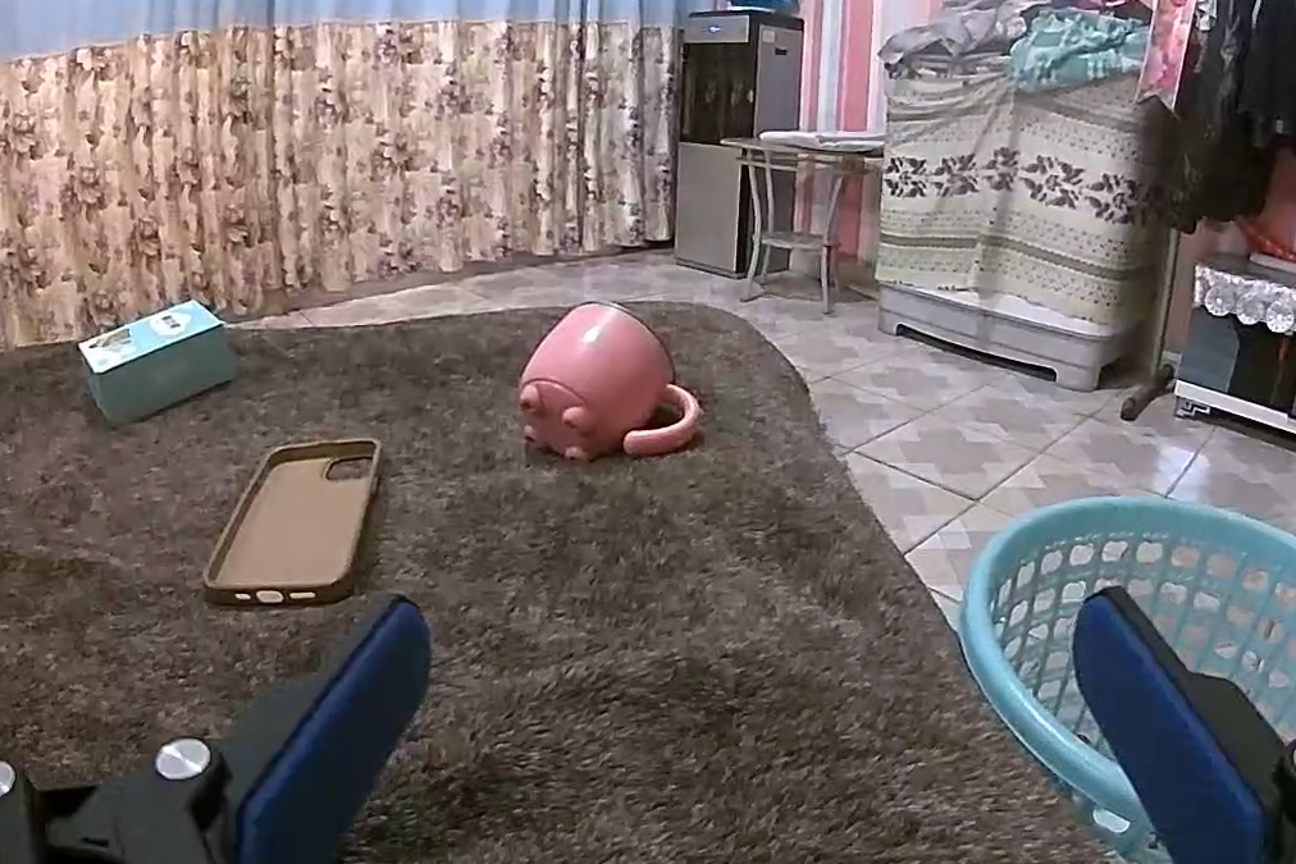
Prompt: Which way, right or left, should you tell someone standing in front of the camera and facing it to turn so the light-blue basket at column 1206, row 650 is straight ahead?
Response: left

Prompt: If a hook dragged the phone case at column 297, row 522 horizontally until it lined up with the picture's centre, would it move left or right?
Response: right

